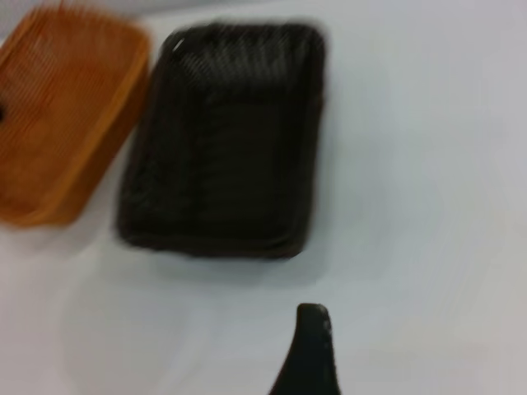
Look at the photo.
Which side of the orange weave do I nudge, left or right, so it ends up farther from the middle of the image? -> Right
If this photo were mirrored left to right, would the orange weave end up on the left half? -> No
